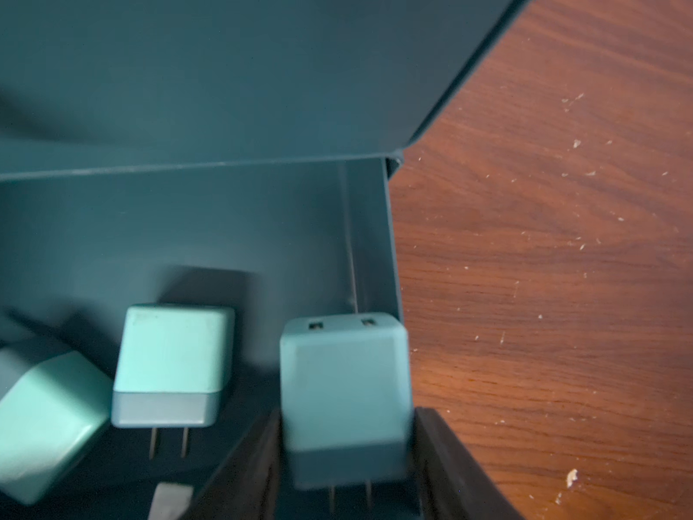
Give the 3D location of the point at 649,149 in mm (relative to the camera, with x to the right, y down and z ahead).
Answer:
(245, -84, 250)

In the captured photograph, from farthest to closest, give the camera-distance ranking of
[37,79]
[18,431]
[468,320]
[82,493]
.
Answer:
[468,320], [82,493], [18,431], [37,79]

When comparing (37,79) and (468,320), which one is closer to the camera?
(37,79)

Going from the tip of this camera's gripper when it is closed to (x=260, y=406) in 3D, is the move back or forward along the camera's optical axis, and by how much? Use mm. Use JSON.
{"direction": "forward", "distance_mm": 58}

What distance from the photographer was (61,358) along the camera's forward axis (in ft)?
0.40

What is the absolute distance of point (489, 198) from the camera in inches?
8.17

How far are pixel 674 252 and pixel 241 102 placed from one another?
0.33 m

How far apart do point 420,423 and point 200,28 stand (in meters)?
0.10

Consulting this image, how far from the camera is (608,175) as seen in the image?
0.772 feet

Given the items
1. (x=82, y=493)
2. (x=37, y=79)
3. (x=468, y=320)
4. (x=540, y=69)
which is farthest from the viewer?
(x=540, y=69)

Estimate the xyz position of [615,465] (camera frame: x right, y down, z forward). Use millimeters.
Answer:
(175, 126, 199)

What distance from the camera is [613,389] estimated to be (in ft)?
0.68

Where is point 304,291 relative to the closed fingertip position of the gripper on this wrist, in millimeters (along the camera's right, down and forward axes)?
(-20, -34, 70)

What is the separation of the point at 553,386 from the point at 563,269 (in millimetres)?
74

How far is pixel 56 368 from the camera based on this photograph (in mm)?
116

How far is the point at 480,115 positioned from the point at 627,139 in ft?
0.43

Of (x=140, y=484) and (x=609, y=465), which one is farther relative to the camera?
(x=609, y=465)

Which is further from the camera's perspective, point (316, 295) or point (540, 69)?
point (540, 69)

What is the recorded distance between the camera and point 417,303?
18.4cm

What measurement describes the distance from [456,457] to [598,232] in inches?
9.04

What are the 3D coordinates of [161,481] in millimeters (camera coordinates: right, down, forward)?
(-90, 100, 136)

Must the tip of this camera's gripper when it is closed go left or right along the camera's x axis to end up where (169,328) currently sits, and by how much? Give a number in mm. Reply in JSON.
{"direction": "left", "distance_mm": 74}

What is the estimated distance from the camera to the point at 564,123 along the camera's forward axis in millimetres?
233

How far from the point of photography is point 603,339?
0.694ft

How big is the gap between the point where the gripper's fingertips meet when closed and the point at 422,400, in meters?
0.10

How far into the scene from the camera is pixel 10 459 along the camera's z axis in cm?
10.5

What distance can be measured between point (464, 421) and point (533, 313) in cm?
8.2
